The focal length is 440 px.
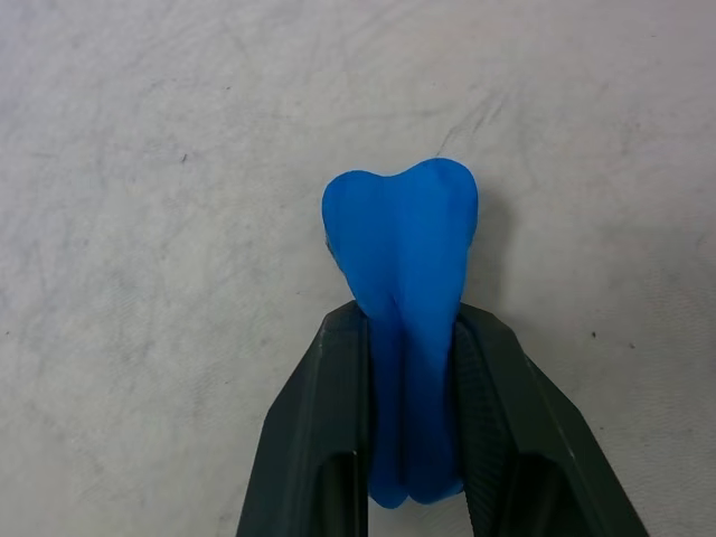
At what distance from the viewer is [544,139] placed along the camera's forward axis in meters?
0.12

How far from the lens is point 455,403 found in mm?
80

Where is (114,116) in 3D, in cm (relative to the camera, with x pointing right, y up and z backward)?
(-7.7, 4.9, -14.1)

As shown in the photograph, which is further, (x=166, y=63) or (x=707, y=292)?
(x=166, y=63)

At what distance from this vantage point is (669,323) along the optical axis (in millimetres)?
99

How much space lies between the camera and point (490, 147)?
0.12m

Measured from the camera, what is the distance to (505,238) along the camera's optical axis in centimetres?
11.2

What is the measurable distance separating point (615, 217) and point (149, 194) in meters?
0.13

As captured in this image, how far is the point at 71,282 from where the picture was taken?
12.3 centimetres

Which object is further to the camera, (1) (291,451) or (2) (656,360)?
(2) (656,360)

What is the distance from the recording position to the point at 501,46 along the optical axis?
12.8 cm

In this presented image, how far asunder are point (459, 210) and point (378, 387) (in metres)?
0.04

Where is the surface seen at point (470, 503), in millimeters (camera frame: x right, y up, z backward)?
(20, -39, -73)

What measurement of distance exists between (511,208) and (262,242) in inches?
2.61

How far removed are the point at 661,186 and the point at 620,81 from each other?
0.03 m

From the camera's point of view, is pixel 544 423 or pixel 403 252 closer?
pixel 544 423

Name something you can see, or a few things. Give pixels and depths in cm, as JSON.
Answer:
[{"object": "eraser", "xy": [405, 269], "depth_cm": 8.8}]

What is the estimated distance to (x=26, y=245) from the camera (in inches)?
5.10
